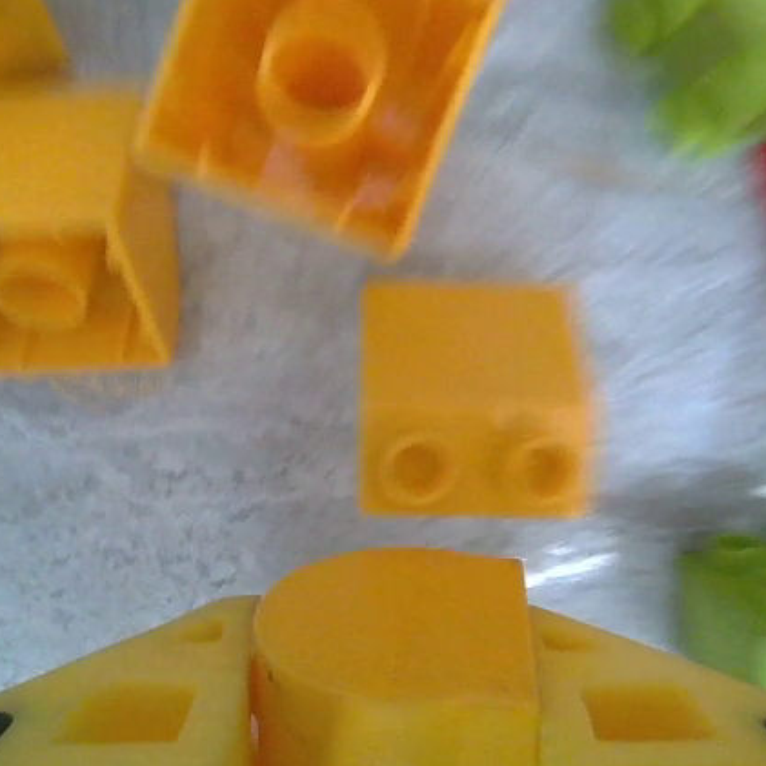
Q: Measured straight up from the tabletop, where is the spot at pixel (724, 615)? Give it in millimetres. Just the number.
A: 19
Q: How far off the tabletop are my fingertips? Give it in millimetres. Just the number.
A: 34
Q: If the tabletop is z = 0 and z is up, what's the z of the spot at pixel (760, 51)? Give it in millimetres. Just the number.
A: 30
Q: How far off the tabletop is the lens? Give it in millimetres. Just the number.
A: 121
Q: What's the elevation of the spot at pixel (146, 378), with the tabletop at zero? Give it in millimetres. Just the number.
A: 0
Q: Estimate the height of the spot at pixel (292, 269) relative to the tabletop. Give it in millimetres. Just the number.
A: 0
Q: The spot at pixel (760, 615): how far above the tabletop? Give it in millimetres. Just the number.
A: 25
